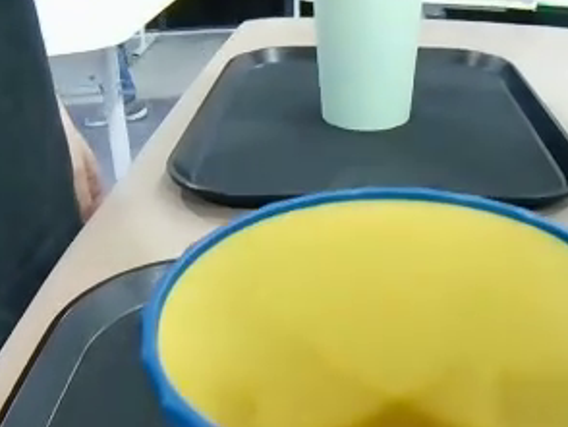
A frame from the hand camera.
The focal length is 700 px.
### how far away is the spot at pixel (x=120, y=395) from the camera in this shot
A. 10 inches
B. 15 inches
A

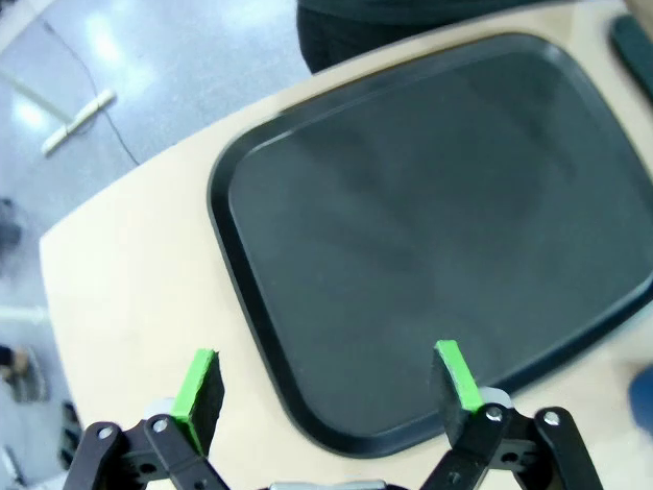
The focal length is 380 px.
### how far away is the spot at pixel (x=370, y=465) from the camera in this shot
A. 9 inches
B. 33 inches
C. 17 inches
A

